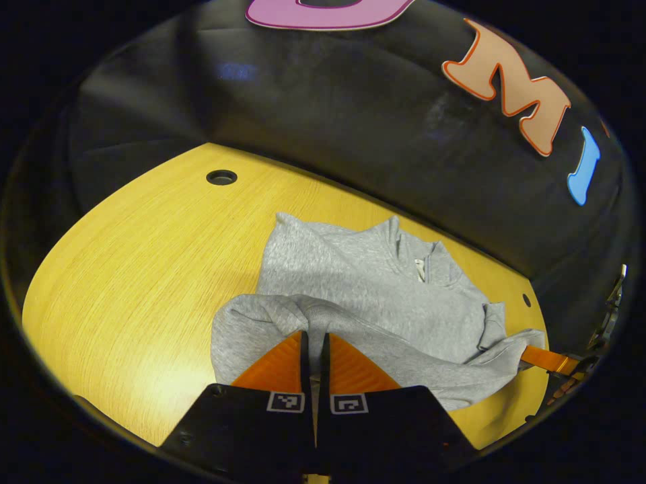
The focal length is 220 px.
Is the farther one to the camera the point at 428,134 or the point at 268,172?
the point at 268,172

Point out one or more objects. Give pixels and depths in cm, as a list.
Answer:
- grey sweatshirt (360, 282): 23.1 cm
- yellow wooden table (145, 269): 16.6 cm

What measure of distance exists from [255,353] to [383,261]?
20.4cm

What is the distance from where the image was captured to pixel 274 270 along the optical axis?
21.5cm

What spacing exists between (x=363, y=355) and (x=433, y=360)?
12.2 cm

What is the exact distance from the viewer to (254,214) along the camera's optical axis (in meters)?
0.281

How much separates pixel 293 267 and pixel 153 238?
0.173 meters

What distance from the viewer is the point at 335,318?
0.162 metres

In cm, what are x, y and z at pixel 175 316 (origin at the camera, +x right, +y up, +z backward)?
(-13.1, -7.5, -14.8)

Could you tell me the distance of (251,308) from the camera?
163mm

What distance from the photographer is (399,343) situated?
0.175 metres

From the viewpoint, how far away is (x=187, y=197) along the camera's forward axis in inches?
10.36

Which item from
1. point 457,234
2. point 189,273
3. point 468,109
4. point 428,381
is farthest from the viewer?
point 457,234

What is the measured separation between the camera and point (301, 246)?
0.241 m

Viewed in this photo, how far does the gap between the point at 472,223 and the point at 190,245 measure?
51.7 cm

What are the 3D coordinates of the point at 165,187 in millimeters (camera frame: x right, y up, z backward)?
(-245, 98, -262)

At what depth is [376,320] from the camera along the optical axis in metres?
0.203
